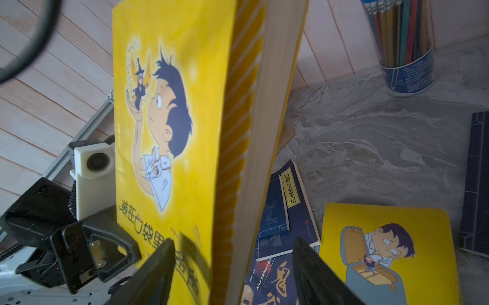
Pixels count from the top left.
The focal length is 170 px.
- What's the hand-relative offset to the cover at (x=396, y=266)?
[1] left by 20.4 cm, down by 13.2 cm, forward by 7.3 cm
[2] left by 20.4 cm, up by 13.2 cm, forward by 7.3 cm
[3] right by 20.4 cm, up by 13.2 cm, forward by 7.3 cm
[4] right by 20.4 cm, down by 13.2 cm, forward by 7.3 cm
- [4]
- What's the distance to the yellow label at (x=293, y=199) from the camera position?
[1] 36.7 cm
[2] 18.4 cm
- [1]
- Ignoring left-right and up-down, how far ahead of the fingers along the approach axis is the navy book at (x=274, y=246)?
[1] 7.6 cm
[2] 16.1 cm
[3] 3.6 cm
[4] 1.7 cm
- [2]
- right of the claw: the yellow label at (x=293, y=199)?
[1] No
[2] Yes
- [2]
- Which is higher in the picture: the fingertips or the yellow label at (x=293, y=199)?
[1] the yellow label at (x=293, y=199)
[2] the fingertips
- [1]
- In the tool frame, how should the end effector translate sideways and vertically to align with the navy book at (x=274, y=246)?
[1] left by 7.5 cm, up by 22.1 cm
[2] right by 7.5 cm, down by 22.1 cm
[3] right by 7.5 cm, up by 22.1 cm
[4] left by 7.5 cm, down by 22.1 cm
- [2]
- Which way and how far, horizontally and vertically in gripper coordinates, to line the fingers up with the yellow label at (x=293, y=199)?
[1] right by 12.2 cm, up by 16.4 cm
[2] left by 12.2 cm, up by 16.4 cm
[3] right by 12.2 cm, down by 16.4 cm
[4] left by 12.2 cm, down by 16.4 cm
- [3]
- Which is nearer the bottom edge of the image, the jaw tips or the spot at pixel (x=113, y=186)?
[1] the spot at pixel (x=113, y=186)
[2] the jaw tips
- [2]
